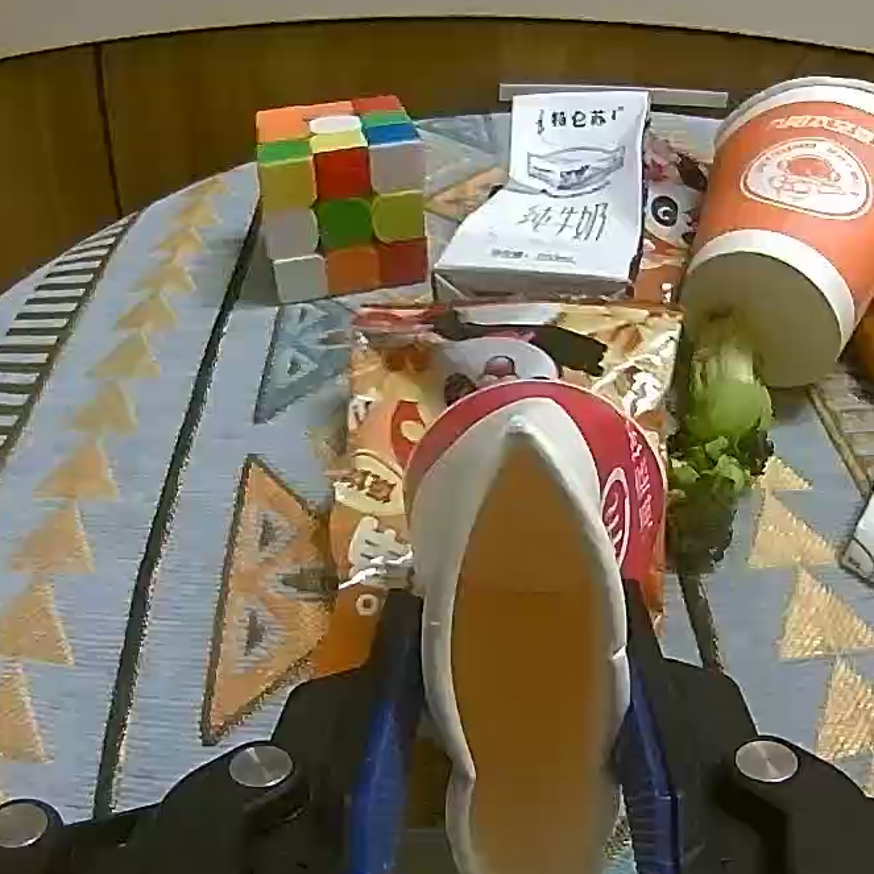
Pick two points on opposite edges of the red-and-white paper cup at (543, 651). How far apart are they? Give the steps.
Physical size: about 2.6 cm
Edge pixels: (420, 636), (626, 662)
Apparent size = sqrt((626 - 420)^2 + (662 - 636)^2) = 208 px
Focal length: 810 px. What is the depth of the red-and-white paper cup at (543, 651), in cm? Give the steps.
Distance from the camera = focal length * physical size / apparent size = 810 * 2.6 / 208 = 10.1 cm
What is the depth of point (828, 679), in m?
0.166
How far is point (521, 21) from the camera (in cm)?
41.6
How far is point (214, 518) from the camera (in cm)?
19.7
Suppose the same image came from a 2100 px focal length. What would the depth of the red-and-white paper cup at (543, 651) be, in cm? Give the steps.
Distance from the camera = focal length * physical size / apparent size = 2100 * 2.6 / 208 = 26.2 cm
